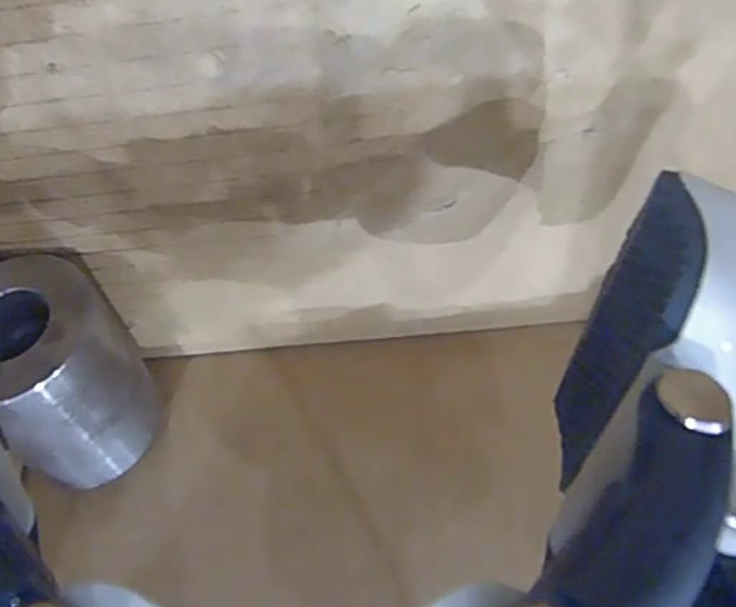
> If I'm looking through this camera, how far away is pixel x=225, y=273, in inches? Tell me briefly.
Approximately 7.7 inches.
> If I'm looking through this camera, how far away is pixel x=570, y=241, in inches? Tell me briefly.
Approximately 7.4 inches.
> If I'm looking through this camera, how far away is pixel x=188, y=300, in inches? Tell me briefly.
Approximately 8.0 inches.
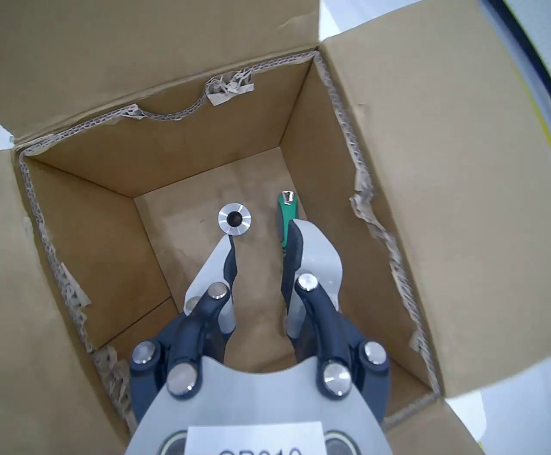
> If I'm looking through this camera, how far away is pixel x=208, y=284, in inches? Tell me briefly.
Approximately 3.8 inches.
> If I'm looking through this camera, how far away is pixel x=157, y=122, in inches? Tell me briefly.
Approximately 6.3 inches.
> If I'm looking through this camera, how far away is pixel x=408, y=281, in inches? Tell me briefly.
Approximately 6.3 inches.
